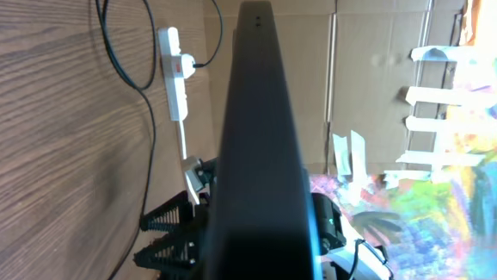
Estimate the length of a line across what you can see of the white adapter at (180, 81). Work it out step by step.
True size ≈ 20.3 cm
Opposite edges: (173, 27), (185, 117)
Size in the image = √((185 - 173)² + (117 - 27)²) = 91 px
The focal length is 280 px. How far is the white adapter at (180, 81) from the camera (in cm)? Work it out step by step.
Depth = focal length × true size / size in the image = 280 × 20.3 / 91 = 62.5 cm
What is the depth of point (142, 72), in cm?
51.5
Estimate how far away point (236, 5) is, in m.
0.940
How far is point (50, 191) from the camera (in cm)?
30.4
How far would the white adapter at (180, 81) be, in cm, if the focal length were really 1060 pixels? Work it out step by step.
Depth = focal length × true size / size in the image = 1060 × 20.3 / 91 = 236.5 cm
